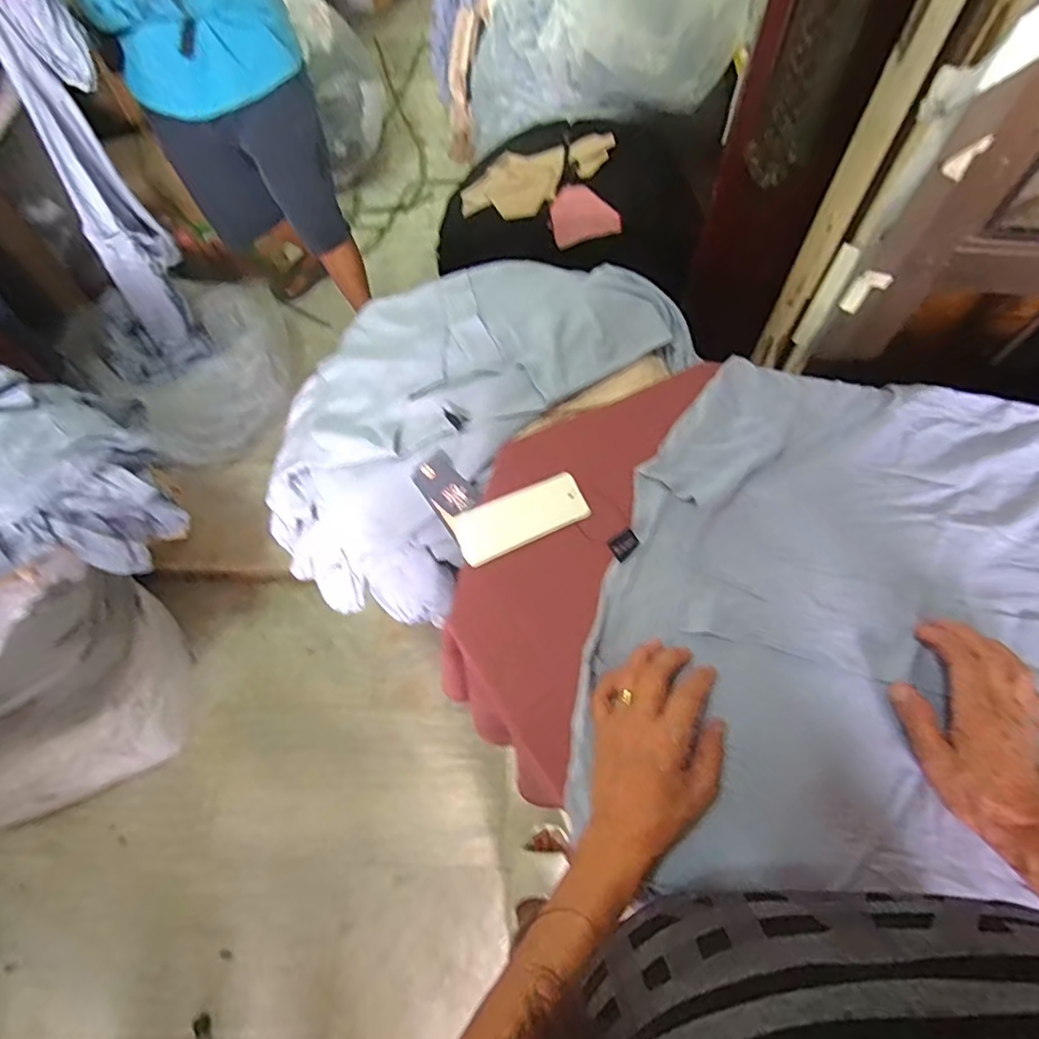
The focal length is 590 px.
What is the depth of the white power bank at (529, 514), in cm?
53.4
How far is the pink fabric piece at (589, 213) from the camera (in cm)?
97.2
